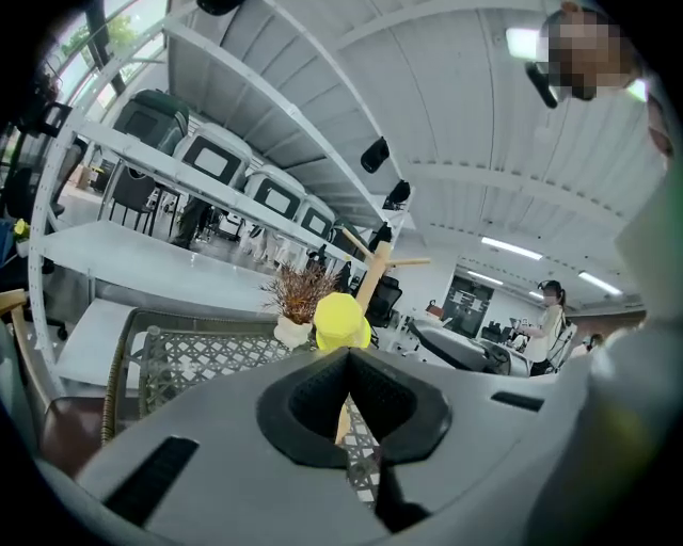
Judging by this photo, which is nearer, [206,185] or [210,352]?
[210,352]

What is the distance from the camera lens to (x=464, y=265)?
13.930ft

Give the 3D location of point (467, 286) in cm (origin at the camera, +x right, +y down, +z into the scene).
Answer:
(377.6, 51.1, 425.0)

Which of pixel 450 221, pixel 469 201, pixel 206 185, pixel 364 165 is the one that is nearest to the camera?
pixel 206 185

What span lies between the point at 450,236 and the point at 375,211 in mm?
3609

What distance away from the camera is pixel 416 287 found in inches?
167.93

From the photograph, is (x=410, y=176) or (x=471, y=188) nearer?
(x=471, y=188)

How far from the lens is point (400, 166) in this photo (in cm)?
229.8

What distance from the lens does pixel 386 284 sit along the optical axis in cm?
263.5

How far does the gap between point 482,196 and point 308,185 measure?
8.722 ft

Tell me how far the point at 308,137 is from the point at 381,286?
2359 millimetres

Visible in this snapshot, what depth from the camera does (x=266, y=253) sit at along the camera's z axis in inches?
146.29

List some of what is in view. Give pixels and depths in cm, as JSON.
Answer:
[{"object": "yellow cup", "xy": [342, 321], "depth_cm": 14.8}]

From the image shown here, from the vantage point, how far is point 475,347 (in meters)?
0.13

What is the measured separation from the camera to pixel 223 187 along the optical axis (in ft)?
1.39

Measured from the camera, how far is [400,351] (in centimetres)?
244.0

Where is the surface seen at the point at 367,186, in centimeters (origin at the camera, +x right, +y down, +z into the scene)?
(24.2, -89.5, 159.9)

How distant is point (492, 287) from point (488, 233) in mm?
2355
